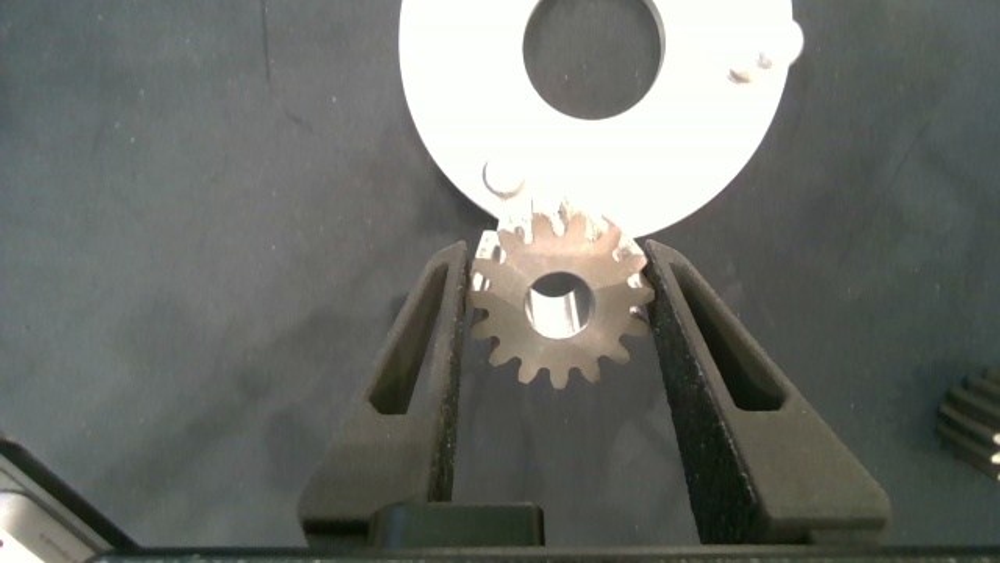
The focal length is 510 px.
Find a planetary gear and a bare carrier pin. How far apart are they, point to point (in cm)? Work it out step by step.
Planetary gear: pixel (560, 307), depth: about 12.3 cm
Bare carrier pin: pixel (502, 177), depth: about 18.2 cm
Gap across the image: about 4.6 cm
Depth gap = 18.2 - 12.3 = 5.9 cm
Total distance = sqrt(gap across the image^2 + depth gap^2) = sqrt(4.6^2 + 5.9^2) = 7.5 cm
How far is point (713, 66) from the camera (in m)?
0.176
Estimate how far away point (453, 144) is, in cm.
18.4
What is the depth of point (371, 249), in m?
0.200
